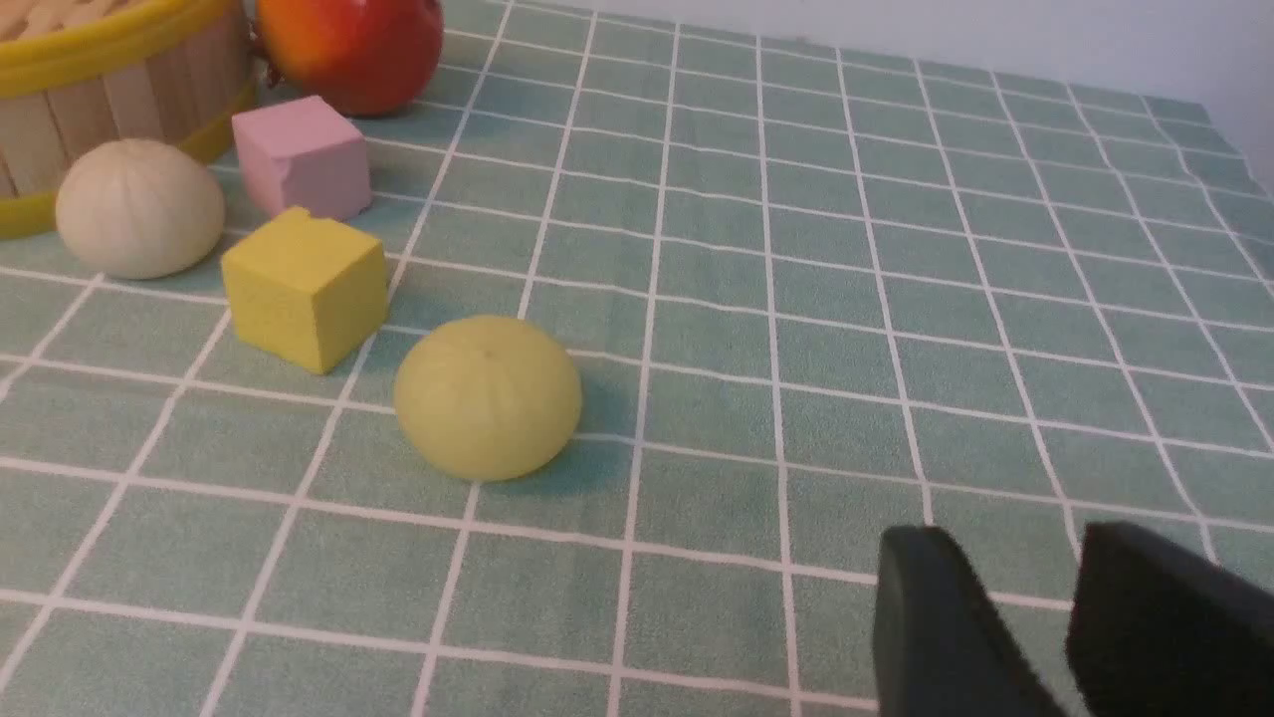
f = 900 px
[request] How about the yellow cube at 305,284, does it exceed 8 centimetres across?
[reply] no
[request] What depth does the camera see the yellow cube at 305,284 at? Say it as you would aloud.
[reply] twenty-eight centimetres
